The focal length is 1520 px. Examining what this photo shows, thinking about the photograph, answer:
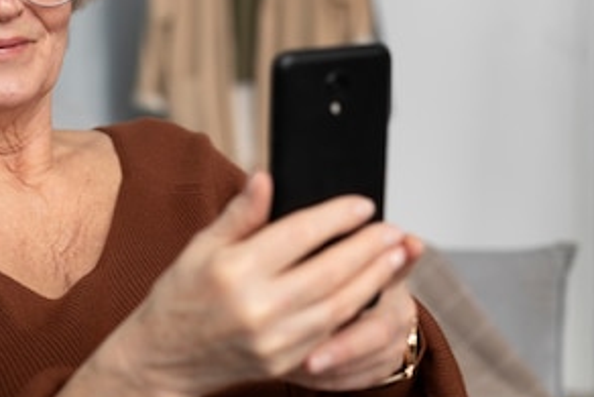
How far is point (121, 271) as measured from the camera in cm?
133

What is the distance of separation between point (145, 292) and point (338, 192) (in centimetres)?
34

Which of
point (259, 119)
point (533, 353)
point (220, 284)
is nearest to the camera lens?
point (220, 284)

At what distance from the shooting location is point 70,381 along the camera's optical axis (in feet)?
3.18

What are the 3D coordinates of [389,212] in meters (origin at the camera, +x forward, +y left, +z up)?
(4.48, -0.27, -0.04)

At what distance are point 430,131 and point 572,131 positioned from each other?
398 millimetres

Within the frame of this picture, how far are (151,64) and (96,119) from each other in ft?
0.74

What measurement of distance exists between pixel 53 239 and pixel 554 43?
314 centimetres

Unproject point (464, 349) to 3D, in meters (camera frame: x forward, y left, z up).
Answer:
(2.11, -0.23, -0.21)

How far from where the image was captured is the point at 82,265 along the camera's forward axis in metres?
1.35

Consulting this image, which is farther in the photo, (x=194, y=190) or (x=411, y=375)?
(x=194, y=190)

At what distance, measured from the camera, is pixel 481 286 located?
2.38 meters

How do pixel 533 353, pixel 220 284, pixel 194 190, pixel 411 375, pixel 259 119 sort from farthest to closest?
pixel 259 119 → pixel 533 353 → pixel 194 190 → pixel 411 375 → pixel 220 284

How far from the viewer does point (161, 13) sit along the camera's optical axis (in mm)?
4015

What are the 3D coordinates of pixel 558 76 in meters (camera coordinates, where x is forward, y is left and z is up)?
(4.34, -0.73, 0.34)

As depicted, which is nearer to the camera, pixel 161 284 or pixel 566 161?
pixel 161 284

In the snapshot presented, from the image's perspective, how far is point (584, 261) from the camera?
4365 mm

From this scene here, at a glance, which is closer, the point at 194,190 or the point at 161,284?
the point at 161,284

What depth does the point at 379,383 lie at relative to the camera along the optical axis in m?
1.19

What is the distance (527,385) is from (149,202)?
87cm

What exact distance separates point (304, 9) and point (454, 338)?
2.02m

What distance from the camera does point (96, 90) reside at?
4.06 metres

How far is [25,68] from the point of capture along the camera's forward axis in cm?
142
